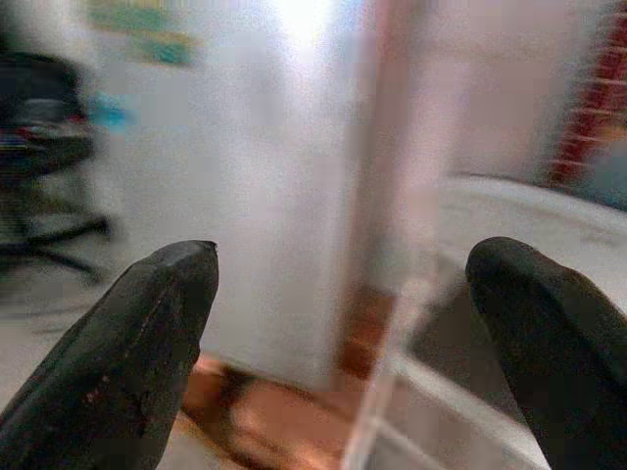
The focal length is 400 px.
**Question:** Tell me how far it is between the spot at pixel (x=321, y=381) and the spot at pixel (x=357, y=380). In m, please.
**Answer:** Approximately 0.114 metres.

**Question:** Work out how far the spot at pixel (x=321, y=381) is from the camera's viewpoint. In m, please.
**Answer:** Approximately 0.799 metres.

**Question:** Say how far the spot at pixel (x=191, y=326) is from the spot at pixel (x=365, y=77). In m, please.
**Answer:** Approximately 0.459 metres.

